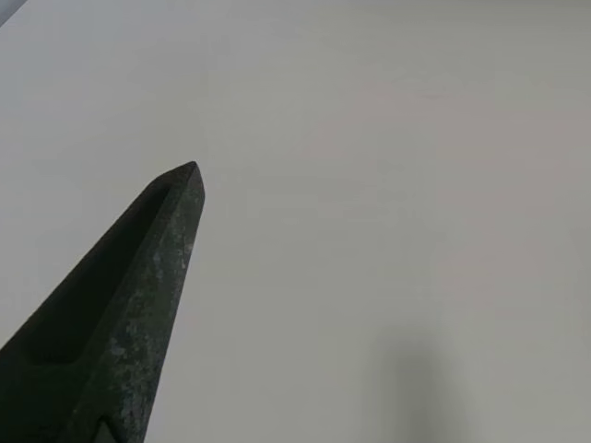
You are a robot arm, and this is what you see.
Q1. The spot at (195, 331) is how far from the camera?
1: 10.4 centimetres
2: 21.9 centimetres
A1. 2

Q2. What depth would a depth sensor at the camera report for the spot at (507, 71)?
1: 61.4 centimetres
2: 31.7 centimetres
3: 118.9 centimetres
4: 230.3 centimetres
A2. 2

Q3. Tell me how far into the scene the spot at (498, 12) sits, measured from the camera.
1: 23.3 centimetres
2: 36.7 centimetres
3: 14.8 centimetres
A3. 2

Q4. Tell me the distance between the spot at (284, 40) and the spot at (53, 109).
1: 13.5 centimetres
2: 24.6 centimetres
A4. 1

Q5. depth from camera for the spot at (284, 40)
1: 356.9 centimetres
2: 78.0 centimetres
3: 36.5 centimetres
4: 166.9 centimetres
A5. 3

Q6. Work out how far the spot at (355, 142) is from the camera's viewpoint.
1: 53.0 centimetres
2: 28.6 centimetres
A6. 2

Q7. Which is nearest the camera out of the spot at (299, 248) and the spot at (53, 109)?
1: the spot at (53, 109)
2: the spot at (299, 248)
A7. 2

